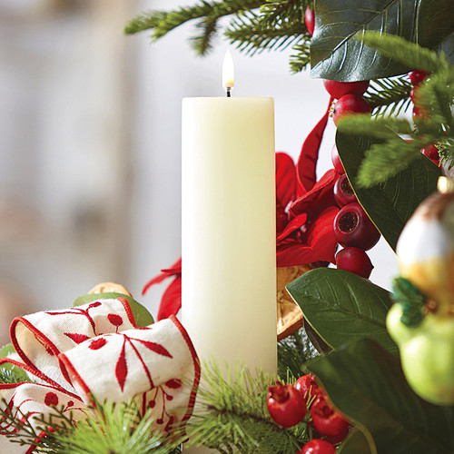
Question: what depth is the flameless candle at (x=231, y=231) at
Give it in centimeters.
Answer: about 49.2 cm

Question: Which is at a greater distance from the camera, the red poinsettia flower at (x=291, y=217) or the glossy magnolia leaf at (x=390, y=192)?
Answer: the red poinsettia flower

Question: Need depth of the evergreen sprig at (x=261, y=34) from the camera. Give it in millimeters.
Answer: about 603 mm

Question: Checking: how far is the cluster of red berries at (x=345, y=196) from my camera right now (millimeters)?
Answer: about 520 mm

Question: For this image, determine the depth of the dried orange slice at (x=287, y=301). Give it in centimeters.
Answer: about 56.0 cm

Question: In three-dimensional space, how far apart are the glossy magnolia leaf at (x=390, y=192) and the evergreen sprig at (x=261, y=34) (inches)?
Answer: about 7.3 in

